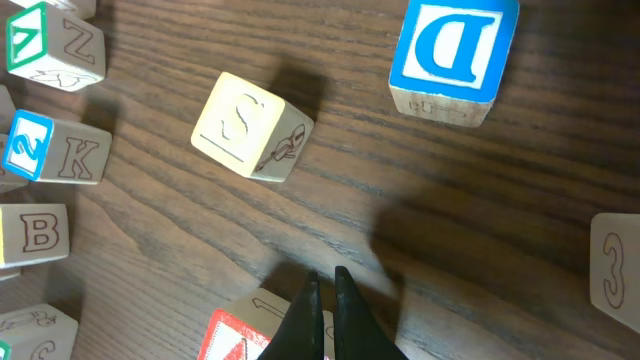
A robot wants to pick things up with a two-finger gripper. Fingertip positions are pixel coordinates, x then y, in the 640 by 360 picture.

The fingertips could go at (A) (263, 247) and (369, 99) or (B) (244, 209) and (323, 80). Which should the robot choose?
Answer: B

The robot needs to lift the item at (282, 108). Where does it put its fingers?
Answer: [[210, 196], [307, 59]]

